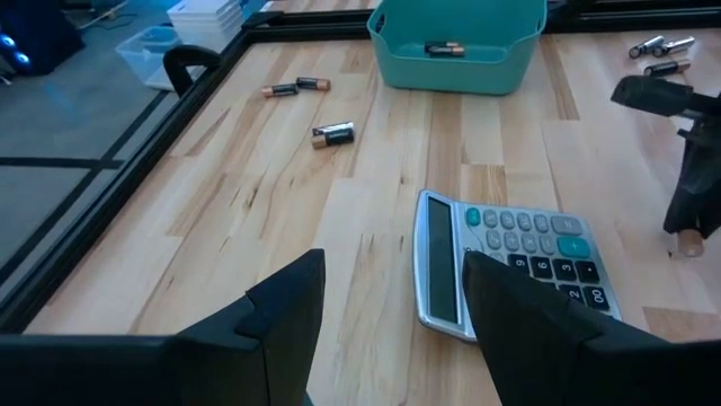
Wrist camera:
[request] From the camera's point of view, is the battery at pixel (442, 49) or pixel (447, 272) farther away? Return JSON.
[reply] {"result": "battery at pixel (442, 49)"}
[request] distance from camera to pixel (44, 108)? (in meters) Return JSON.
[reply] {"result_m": 2.317}
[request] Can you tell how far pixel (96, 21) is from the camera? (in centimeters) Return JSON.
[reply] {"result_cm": 316.0}
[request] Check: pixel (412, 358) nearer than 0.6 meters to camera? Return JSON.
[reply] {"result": true}
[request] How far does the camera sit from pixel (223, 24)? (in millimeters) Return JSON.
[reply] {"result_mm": 2302}
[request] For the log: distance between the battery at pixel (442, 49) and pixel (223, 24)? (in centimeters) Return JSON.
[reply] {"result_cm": 225.0}
